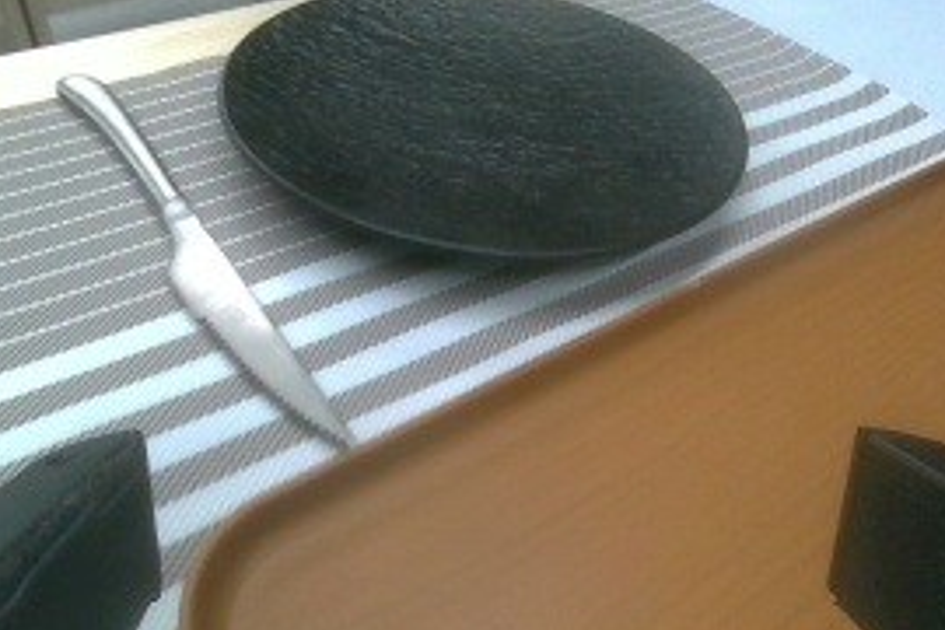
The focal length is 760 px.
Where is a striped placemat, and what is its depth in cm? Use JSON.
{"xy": [47, 348], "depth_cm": 22.8}
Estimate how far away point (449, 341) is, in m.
0.244
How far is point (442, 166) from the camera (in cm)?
29.1
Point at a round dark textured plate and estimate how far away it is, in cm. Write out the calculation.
Pixel: (488, 124)
Edges: (229, 126), (743, 126)
Size in the image = 743 - 229 = 514 px
Physical size ≈ 20.1 cm
Distance = focal length * physical size / size in the image = 760 * 20.1 / 514 = 29.7 cm
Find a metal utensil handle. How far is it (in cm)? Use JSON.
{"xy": [82, 89], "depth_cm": 31.3}
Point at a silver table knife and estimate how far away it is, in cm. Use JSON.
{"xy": [211, 288], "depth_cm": 24.8}
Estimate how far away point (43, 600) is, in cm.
6.8
